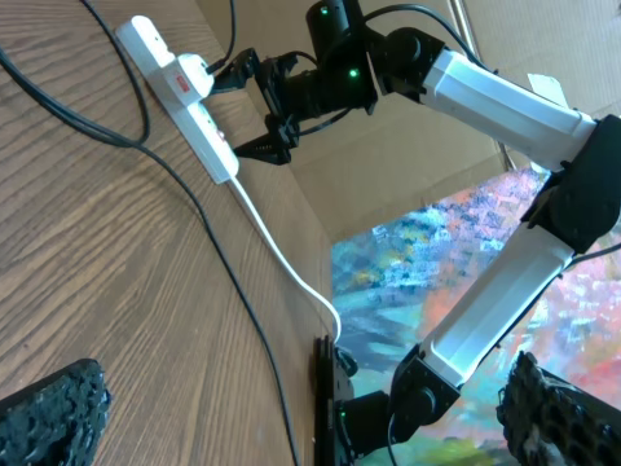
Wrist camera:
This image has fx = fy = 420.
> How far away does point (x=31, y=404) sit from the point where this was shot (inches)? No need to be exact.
Estimated at 3 inches.
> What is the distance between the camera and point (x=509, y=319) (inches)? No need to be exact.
The depth is 17 inches.
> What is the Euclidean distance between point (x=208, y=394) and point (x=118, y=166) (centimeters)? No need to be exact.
Roughly 21 centimeters.
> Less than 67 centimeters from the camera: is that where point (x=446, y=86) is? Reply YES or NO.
YES.
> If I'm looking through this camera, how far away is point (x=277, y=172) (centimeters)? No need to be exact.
It's roughly 84 centimeters from the lens.
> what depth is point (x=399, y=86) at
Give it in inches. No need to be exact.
The depth is 19 inches.
